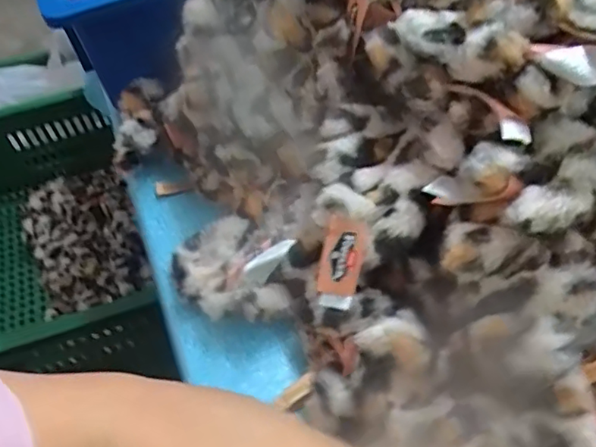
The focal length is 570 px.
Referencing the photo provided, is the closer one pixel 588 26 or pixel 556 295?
pixel 588 26

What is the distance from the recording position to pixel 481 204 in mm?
269

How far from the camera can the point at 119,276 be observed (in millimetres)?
814

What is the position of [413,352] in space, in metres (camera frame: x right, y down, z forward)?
(0.057, 0.064, 0.279)

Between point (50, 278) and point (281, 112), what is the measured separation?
619mm

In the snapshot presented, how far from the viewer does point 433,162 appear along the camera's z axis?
0.288 metres

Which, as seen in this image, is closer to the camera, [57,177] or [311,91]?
[311,91]

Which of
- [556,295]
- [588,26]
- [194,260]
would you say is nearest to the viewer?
[588,26]

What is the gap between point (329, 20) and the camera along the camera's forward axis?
1.123 feet

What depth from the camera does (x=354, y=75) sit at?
0.357m

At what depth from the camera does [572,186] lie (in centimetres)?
25.0

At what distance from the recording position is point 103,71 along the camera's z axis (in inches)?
20.53

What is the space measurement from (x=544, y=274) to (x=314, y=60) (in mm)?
185

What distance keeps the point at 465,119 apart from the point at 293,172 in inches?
5.20

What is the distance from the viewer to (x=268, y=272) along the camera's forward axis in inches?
13.40

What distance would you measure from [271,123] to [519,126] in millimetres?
164

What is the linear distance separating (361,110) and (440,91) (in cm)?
6.2

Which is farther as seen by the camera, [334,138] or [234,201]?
[234,201]

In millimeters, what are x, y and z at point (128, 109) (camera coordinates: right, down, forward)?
(-137, -93, 459)

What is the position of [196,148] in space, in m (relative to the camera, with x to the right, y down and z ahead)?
(-0.075, -0.056, 0.416)

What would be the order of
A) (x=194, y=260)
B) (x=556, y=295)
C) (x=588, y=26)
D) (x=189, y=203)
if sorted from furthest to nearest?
(x=189, y=203), (x=194, y=260), (x=556, y=295), (x=588, y=26)

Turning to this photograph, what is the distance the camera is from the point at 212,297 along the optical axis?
0.342 meters

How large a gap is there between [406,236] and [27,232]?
0.761m
